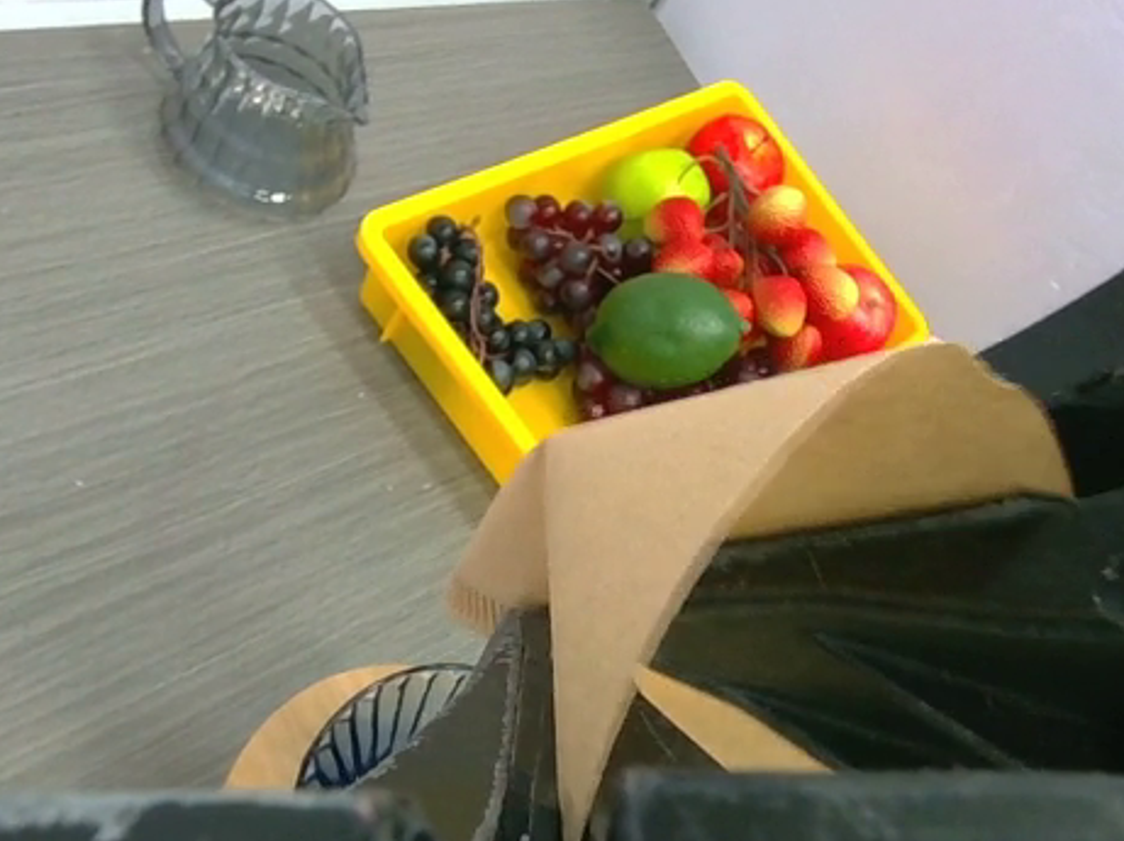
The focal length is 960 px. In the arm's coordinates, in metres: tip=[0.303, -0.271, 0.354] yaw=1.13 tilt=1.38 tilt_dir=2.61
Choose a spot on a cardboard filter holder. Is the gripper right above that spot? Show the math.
Cardboard filter holder: at (608, 522)
Going straight down, the gripper lands at: (553, 639)
Gap right in the image ≈ -0.007 m (measured in the arm's xy plane; from this camera angle, the point appears right of the landing spot)
Gap up in the image ≈ 0.005 m
Image right, in the arm's axes = (cos(yaw), sin(yaw)) = (cos(1.13), sin(1.13)) = (0.427, 0.904)
Image up, in the arm's axes = (-sin(yaw), cos(yaw)) = (-0.904, 0.427)
Move = gap right × image right + gap up × image up = -0.007 × (0.427, 0.904) + 0.005 × (-0.904, 0.427) = (-0.008, -0.004) m
Goal = tip + move = (0.303, -0.271) + (-0.008, -0.004) = (0.295, -0.275) m
Distance to move = √((-0.008)² + (-0.004)²) = 0.009 m
Lined up (within 0.02 m)? 0.009 < 0.02, so yes
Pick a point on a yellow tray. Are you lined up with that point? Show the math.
Yellow tray: at (501, 425)
Going straight down, the gripper lands at: (553, 639)
Gap right in the image ≈ 0.098 m (measured in the arm's xy plane; from this camera angle, the point appears left of the landing spot)
Gap up in the image ≈ 0.226 m
Image right, in the arm's axes = (cos(yaw), sin(yaw)) = (cos(1.13), sin(1.13)) = (0.427, 0.904)
Image up, in the arm's axes = (-sin(yaw), cos(yaw)) = (-0.904, 0.427)
Move = gap right × image right + gap up × image up = 0.098 × (0.427, 0.904) + 0.226 × (-0.904, 0.427) = (-0.162, 0.185) m
Goal = tip + move = (0.303, -0.271) + (-0.162, 0.185) = (0.141, -0.086) m
Distance to move = √((-0.162)² + 0.185²) = 0.246 m
Lined up (within 0.02 m)? 0.246 ≥ 0.02, so no
